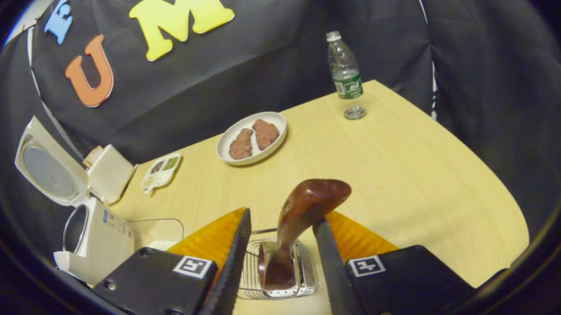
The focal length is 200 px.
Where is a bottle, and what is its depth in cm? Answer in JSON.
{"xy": [343, 65], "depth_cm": 37.2}
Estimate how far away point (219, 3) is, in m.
0.508
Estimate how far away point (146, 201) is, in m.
0.450
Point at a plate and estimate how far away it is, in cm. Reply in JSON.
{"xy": [269, 117], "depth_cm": 55.5}
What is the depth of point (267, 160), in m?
0.434
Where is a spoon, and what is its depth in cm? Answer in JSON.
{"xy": [318, 195], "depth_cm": 9.8}
